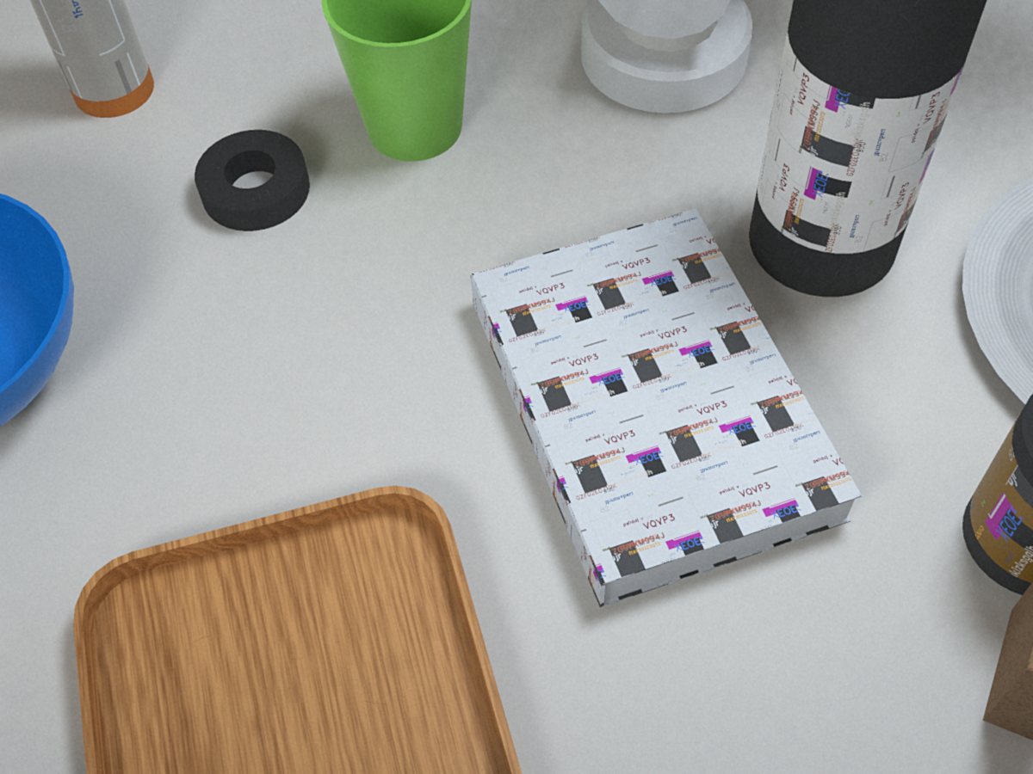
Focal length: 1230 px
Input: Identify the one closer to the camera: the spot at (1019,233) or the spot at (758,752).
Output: the spot at (758,752)
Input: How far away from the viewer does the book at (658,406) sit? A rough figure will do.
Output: 65 cm
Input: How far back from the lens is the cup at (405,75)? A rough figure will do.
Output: 71 cm
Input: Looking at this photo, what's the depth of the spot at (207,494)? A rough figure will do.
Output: 66 cm
